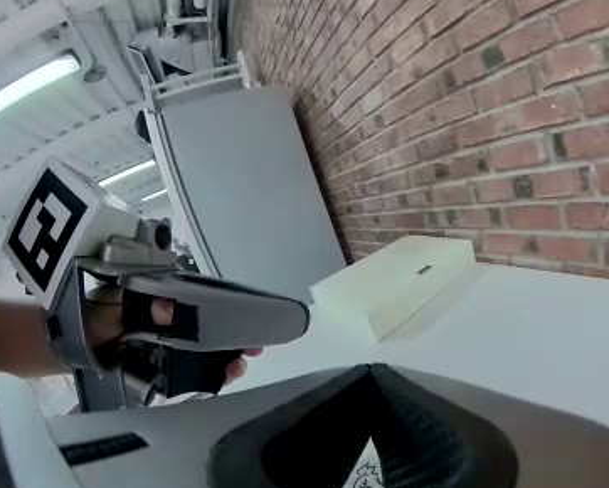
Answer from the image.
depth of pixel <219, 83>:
146.0 cm.
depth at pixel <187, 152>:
93.0 cm.
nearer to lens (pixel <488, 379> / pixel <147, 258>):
Pixel <147, 258>.
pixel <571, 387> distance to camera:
14.6 cm.
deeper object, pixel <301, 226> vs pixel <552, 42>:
Pixel <301, 226>.
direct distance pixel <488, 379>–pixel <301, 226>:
90.3 cm.
